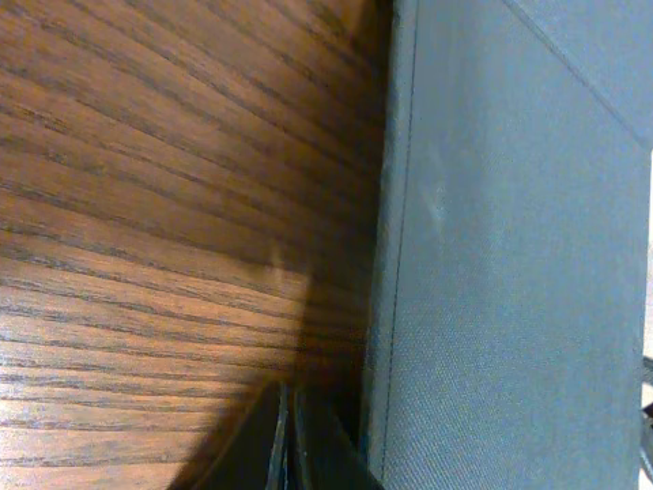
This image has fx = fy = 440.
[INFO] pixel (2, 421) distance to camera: 8.6cm.
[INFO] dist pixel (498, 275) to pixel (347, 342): 5.2cm.
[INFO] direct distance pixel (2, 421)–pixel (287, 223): 7.6cm.
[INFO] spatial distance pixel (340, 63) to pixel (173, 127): 4.0cm.
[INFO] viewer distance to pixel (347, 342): 15.0cm.
